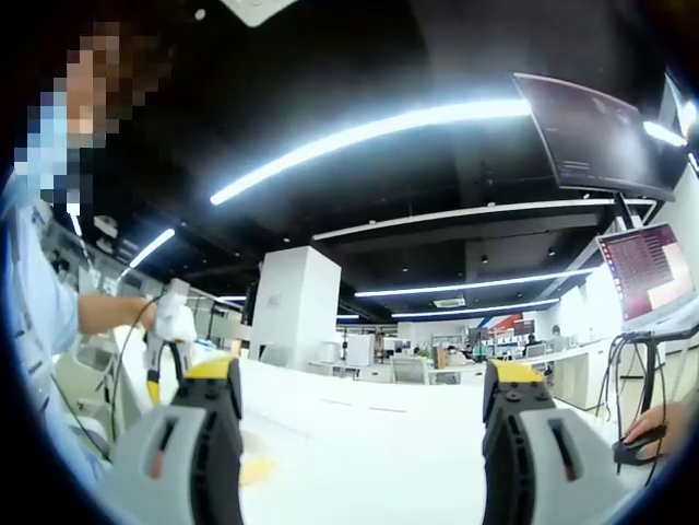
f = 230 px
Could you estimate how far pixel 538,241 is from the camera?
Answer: About 3395 mm
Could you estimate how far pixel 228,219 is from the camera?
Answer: About 3466 mm
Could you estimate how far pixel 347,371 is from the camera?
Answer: About 2946 mm
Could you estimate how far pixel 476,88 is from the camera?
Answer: About 1479 mm
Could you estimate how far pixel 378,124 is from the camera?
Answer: About 1673 mm
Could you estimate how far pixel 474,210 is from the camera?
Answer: About 2762 mm
